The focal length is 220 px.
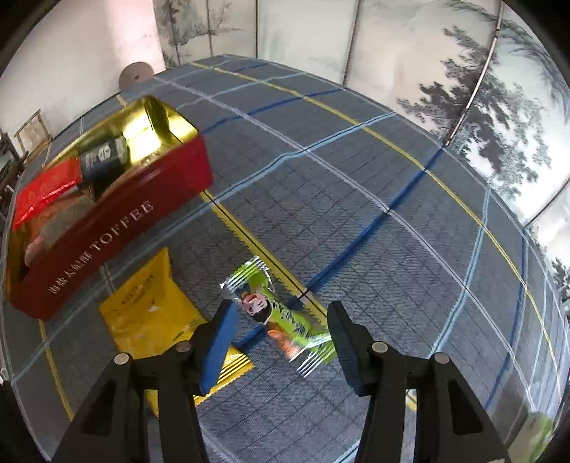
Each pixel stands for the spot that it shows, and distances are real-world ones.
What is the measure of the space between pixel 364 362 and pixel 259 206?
13.4 centimetres

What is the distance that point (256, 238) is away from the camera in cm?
15.5

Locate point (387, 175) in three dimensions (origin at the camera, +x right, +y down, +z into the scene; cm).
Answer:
(11.1, -7.4, 20.0)

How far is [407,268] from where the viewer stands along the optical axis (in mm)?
150

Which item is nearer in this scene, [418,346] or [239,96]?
[418,346]

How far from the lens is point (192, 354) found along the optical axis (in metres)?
0.071

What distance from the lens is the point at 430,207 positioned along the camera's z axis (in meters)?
0.183

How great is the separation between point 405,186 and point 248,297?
0.189 m

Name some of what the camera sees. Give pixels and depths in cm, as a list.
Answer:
- tin [106, 242]: 12.8 cm
- green snack packet [281, 313]: 11.6 cm
- yellow packet [149, 310]: 10.8 cm

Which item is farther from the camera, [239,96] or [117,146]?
[239,96]

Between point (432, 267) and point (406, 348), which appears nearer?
point (406, 348)

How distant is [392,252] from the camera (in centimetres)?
15.6

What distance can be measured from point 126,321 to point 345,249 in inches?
6.18

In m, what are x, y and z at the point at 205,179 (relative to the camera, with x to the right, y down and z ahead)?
(-0.063, -0.056, 0.169)

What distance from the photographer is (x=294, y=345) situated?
0.379 feet

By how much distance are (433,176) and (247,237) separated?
0.231 meters

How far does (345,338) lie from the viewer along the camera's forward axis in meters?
0.085

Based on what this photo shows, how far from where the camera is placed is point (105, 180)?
0.178m
